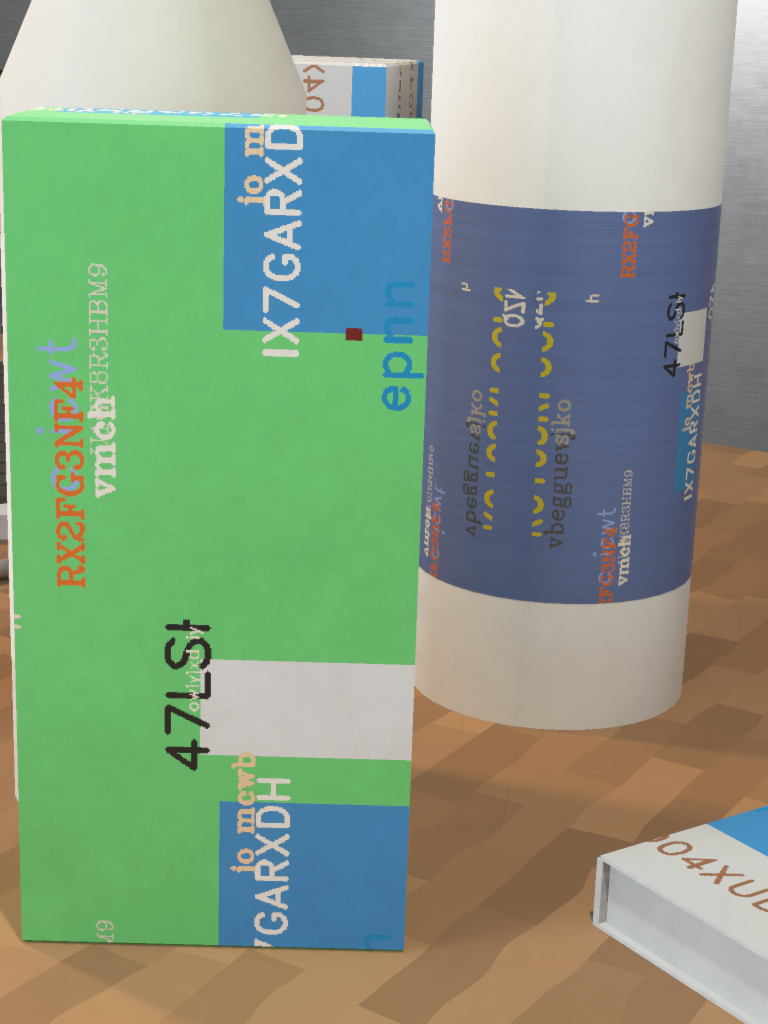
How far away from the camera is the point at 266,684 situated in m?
0.39

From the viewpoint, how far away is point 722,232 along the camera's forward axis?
2.78m

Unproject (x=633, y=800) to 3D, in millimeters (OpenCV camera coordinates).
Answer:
(69, 79, 491)

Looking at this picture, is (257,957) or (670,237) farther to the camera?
(670,237)

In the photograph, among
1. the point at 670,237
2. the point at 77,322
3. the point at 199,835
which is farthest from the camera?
the point at 670,237

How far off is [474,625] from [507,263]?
110 mm

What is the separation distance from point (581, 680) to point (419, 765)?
0.06 metres

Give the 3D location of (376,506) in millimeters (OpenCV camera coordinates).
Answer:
(-2, -1, 379)

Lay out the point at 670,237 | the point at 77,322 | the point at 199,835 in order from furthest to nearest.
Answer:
the point at 670,237
the point at 199,835
the point at 77,322

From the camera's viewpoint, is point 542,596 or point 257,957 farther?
point 542,596

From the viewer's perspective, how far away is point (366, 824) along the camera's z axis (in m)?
0.40

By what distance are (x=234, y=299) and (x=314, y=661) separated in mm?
81

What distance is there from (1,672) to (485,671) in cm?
15.6

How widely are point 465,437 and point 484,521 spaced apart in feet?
0.08

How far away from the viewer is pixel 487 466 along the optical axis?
52.4cm

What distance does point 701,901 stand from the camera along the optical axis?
0.40m

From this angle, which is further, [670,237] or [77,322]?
[670,237]

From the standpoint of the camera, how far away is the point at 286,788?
39.6cm

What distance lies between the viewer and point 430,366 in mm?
539

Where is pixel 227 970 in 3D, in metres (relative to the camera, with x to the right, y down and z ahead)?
(-0.035, 0.102, 0.397)

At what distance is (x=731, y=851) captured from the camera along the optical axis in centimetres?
42.1

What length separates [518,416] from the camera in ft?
1.69

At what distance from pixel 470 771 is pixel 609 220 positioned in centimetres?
16.0
